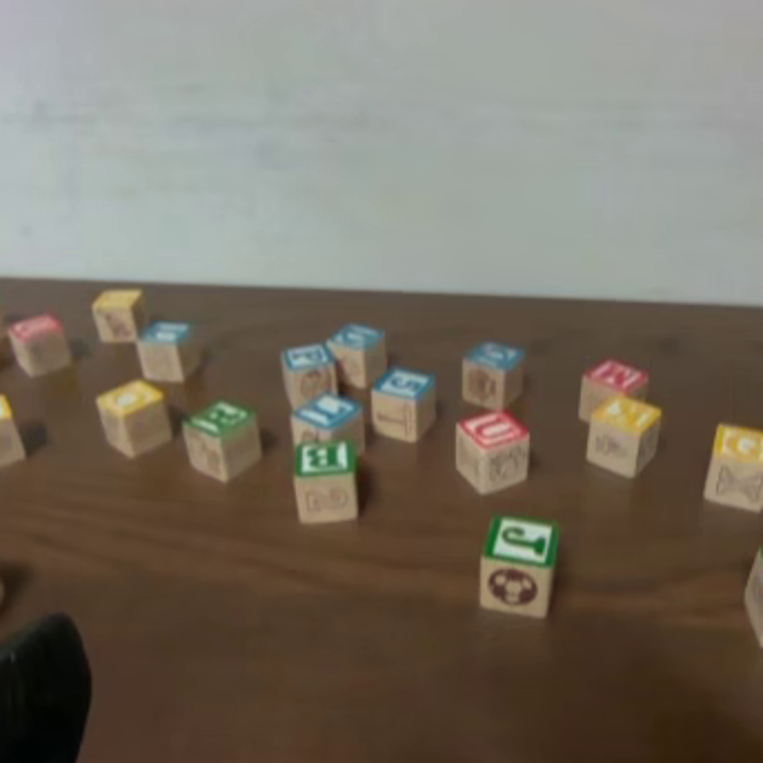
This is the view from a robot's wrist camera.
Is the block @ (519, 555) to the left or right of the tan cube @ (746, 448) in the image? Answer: Left
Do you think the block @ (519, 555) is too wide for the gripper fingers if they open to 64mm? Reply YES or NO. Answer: NO
